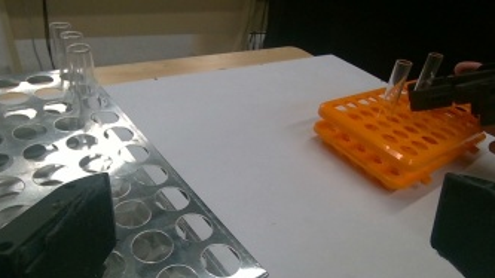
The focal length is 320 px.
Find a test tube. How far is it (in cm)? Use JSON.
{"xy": [434, 57], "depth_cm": 34.7}
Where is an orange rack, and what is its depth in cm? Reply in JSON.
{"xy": [397, 141], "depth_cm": 32.8}
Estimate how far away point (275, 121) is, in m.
0.416
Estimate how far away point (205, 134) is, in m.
0.364
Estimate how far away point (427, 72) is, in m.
0.361
